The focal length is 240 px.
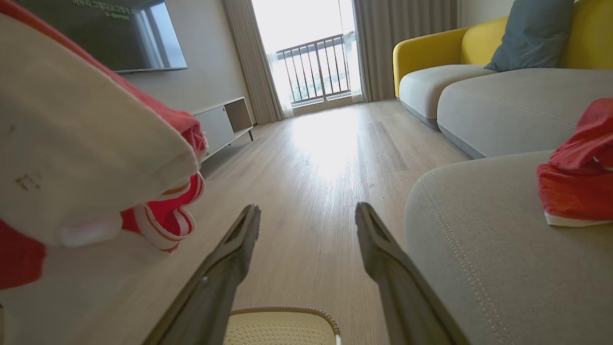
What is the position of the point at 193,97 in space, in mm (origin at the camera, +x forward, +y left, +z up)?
(2363, 1124, 739)

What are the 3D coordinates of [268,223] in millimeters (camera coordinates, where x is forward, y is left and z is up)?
(1115, 177, -238)

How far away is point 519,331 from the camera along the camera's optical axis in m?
0.205

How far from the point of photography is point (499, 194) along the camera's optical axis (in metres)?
0.357

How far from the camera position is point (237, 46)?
132.35 inches

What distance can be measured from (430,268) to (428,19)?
366.3 cm

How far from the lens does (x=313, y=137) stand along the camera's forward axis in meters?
2.335

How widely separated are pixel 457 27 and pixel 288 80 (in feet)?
7.700

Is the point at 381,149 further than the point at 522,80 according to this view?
Yes

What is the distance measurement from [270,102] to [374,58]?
158.8cm

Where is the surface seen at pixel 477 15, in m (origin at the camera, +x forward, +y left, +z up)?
(2.504, -1.835, 1.684)

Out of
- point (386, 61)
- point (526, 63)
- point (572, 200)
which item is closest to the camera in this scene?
point (572, 200)

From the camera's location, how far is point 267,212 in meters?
1.213

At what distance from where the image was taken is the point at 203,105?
8.250 feet

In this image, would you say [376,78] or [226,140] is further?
[376,78]

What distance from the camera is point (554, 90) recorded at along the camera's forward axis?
0.784 meters

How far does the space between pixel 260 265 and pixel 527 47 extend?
171.8 cm

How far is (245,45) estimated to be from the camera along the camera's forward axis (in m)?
3.353

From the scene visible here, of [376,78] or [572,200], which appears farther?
[376,78]

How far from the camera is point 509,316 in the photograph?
22.0 centimetres

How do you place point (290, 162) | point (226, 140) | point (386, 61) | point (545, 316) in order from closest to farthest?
point (545, 316)
point (290, 162)
point (226, 140)
point (386, 61)

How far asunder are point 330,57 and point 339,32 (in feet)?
1.125

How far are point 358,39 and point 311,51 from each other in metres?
0.688
